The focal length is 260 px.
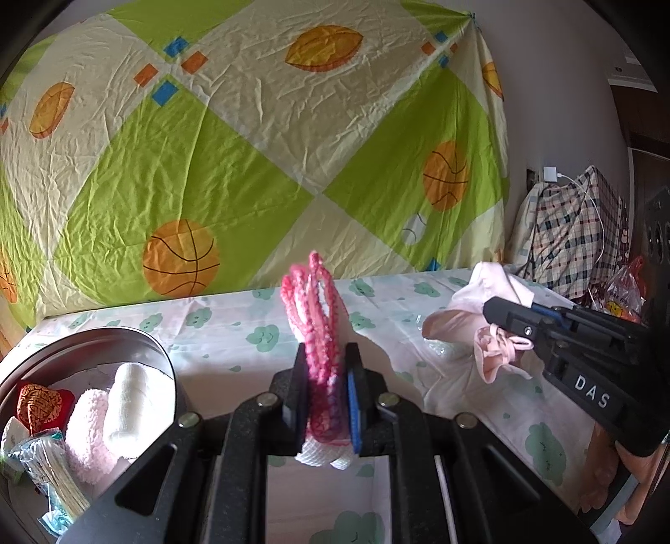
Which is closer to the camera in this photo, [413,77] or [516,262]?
[413,77]

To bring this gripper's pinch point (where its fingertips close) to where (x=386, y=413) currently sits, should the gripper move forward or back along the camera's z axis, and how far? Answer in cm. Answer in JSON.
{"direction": "back", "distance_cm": 5.8}

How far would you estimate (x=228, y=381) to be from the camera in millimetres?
241

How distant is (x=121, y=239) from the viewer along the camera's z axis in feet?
1.076

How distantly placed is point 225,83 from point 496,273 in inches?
17.49

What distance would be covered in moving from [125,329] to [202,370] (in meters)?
0.100

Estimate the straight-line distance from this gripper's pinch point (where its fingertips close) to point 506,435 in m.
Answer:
0.182

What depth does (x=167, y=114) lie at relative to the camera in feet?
0.913

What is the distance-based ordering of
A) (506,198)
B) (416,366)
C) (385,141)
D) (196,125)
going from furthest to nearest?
1. (506,198)
2. (385,141)
3. (196,125)
4. (416,366)

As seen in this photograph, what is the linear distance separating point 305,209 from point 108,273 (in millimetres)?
388

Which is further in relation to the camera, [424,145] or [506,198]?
[506,198]

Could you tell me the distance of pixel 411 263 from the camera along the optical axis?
53.6cm

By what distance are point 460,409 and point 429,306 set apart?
8.60 inches

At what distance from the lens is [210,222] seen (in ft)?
1.233

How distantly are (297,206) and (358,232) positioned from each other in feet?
0.443

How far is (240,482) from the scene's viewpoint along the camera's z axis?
0.143 ft

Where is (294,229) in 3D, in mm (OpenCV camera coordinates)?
(-58, -99, 440)

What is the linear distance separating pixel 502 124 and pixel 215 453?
768 mm

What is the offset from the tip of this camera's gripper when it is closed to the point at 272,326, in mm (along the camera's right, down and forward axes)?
(-76, 21, 219)

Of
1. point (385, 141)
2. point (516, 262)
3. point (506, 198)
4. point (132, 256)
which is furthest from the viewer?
point (516, 262)

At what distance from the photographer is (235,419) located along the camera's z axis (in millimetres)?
66

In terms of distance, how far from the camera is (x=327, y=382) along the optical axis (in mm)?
93

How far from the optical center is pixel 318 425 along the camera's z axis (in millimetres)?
91

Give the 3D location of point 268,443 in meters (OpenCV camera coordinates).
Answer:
(-0.018, 0.048, 0.066)

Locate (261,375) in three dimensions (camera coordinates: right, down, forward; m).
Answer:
(-0.070, 0.095, 0.254)

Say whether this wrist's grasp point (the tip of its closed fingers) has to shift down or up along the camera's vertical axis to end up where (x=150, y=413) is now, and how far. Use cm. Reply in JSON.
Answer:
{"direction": "down", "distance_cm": 5.4}

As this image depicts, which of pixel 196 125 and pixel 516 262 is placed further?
pixel 516 262
